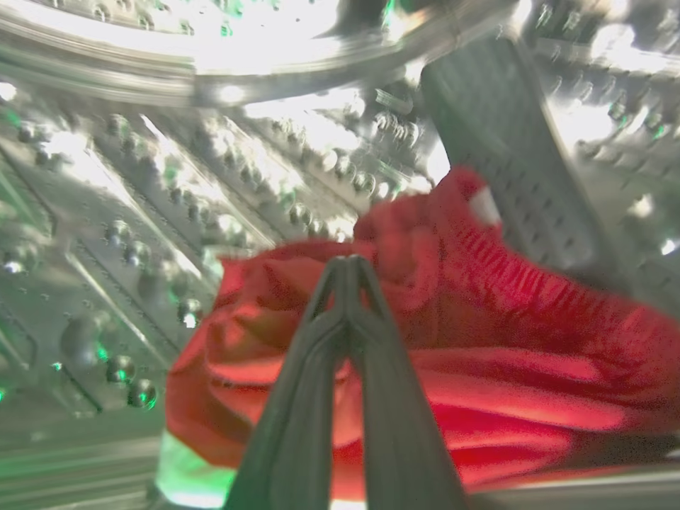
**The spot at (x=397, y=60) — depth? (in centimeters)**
26.6

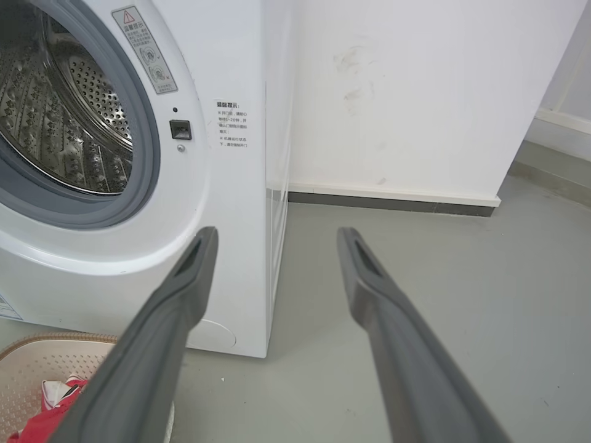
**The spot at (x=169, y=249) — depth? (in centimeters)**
43.2

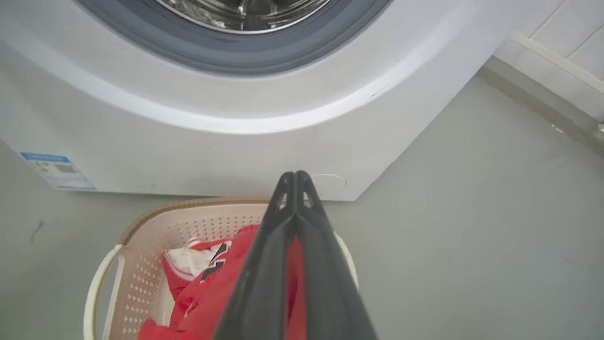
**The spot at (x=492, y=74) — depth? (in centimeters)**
122.6

